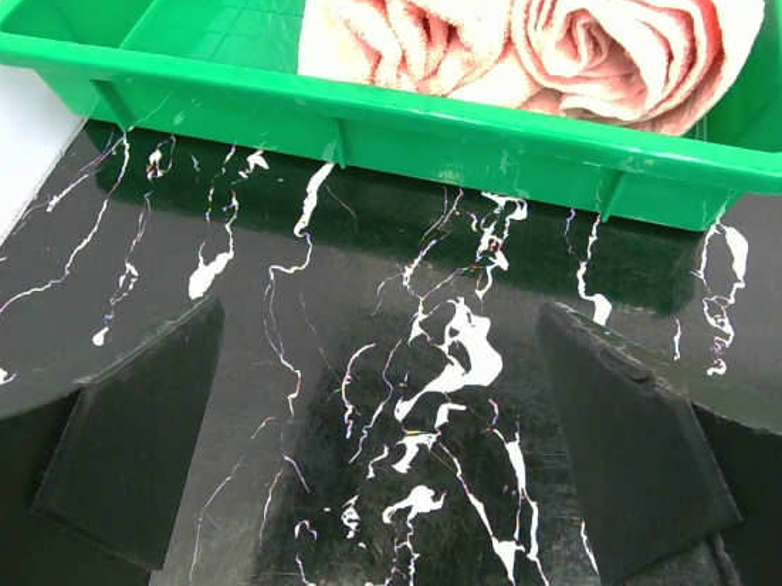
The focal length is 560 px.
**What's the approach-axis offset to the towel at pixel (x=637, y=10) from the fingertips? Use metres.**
0.125

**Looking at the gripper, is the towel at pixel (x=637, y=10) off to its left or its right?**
right

